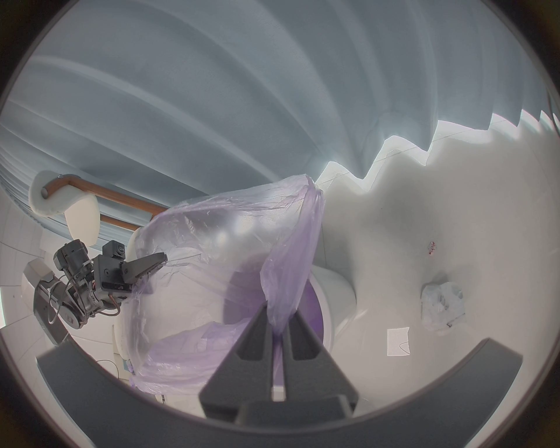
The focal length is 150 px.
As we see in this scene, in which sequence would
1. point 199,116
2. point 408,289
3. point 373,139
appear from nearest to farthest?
point 199,116 → point 408,289 → point 373,139

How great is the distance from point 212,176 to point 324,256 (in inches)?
16.28

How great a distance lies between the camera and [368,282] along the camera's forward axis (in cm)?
33.0

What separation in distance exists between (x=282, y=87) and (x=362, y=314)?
533 millimetres

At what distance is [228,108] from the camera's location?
9.60 inches

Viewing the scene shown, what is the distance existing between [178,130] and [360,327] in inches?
26.70

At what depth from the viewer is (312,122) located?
0.30 metres

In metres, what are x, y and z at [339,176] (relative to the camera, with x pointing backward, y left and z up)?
(-0.481, -0.206, 0.166)

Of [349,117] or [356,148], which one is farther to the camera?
[356,148]

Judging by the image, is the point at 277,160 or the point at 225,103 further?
the point at 277,160

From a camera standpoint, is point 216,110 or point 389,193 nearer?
point 216,110

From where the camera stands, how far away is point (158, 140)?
0.29 metres

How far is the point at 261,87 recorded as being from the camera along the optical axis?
24.6 centimetres

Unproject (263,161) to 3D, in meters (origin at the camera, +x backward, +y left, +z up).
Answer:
(-0.347, 0.038, 0.153)

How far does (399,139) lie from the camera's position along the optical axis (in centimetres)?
34.4

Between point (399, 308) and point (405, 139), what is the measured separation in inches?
17.66

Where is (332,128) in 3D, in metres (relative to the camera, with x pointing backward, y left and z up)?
(-0.270, -0.109, 0.199)

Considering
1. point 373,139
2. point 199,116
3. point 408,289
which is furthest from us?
point 373,139

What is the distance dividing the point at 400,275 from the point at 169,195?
75.4cm

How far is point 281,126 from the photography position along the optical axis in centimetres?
32.3

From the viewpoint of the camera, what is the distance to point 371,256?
1.130ft

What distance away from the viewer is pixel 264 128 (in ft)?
1.00

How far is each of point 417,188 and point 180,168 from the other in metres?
0.64
